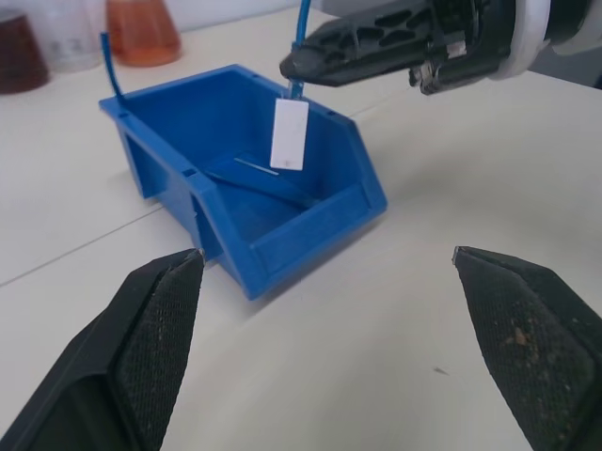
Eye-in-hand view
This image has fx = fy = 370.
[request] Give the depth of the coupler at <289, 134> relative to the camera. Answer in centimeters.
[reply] 21.5 cm
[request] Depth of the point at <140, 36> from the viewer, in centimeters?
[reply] 49.6 cm
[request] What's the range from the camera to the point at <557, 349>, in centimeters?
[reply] 6.4 cm
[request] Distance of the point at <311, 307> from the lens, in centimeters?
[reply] 23.1 cm
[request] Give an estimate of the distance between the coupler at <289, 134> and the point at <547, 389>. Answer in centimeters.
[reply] 17.8 cm
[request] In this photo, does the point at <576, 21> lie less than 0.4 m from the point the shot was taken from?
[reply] yes
